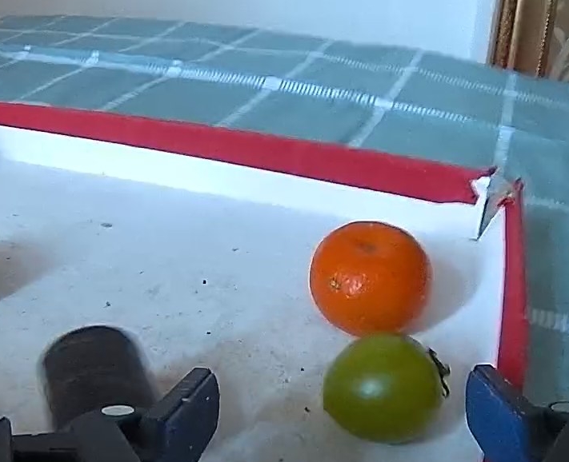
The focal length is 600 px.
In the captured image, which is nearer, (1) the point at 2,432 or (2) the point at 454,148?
(1) the point at 2,432

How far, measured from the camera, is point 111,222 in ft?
0.89

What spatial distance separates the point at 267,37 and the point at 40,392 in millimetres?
477

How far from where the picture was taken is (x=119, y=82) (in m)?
0.46

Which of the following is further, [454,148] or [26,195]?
[454,148]

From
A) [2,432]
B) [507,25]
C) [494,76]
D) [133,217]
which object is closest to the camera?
[2,432]

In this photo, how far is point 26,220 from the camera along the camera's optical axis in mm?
271

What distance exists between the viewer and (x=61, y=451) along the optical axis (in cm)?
8.4

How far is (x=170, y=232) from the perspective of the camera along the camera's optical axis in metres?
0.27

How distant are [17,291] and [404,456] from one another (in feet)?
0.54

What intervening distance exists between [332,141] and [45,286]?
0.20 metres

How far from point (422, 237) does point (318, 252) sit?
0.237 feet

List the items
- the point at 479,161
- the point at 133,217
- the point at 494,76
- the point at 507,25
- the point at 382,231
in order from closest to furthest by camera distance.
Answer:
the point at 382,231
the point at 133,217
the point at 479,161
the point at 494,76
the point at 507,25

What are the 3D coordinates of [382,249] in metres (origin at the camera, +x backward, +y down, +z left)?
(-0.203, 0.006, -0.033)

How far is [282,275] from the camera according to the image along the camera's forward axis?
0.24 m

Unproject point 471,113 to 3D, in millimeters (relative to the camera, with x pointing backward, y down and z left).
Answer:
(-425, -89, -138)

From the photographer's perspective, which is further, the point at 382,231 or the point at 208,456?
the point at 382,231

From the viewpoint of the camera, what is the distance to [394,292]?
19.6 cm

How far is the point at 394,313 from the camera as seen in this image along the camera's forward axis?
0.643 feet

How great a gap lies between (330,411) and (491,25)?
0.68 metres

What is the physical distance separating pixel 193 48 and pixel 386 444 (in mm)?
456

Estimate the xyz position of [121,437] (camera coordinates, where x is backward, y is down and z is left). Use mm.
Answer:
(-86, 31, 26)

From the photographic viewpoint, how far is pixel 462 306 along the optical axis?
227 mm
